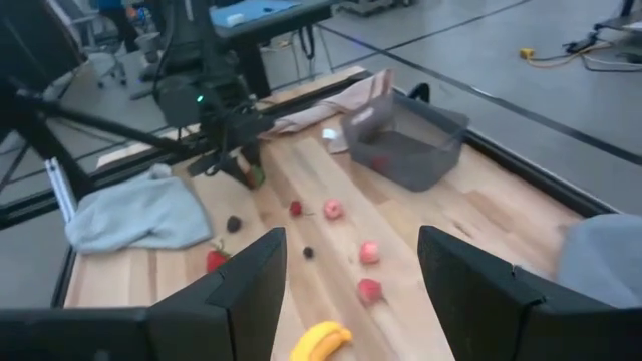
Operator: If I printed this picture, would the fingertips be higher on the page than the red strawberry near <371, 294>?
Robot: Yep.
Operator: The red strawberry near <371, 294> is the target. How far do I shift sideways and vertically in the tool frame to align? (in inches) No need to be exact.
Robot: It's 2 inches right and 8 inches down in the gripper's frame.
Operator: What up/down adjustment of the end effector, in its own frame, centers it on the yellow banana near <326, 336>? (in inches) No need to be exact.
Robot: The TCP, moving up or down in the end effector's frame to center on the yellow banana near <326, 336>, needs to go 9 inches down.
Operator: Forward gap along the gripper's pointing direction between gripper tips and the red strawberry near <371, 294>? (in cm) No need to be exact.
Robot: 23 centimeters along the approach axis.
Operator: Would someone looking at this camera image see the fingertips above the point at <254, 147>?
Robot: Nope.
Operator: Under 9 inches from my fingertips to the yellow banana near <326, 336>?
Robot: nope
